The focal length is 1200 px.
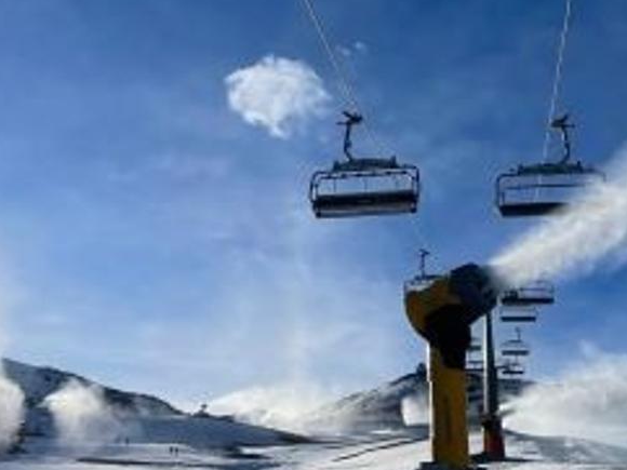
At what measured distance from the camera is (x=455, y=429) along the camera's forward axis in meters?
23.9

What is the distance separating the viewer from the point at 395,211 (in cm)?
2613

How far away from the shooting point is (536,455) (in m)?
69.1

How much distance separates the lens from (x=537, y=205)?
1069 inches

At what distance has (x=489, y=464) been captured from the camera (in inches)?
1842

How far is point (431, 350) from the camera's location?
23321 millimetres

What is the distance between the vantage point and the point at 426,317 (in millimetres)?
23221

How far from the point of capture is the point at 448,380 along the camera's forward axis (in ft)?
76.6

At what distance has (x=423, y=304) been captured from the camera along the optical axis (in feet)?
76.5
